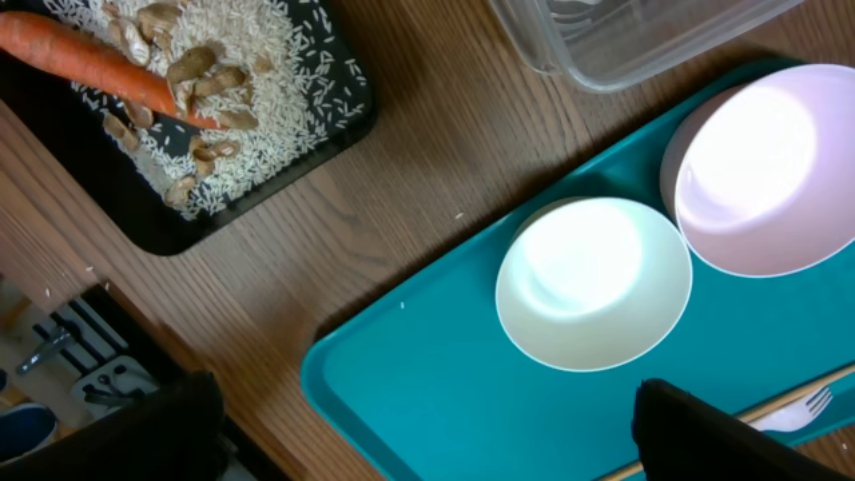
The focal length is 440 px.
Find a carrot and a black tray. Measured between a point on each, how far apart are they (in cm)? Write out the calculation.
Carrot: at (60, 51), depth ≈ 24.7 cm
Black tray: at (36, 94), depth ≈ 27.3 cm
Difference in the image plane ≈ 4.0 cm
Depth difference = 27.3 - 24.7 = 2.6 cm
Distance = √(difference in the image plane² + depth difference²) = √(4.0² + 2.6²) = 4.8 cm
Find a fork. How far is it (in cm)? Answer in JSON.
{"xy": [794, 416], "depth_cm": 35.0}
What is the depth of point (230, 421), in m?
0.38
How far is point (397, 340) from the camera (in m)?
0.34
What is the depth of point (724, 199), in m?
0.29
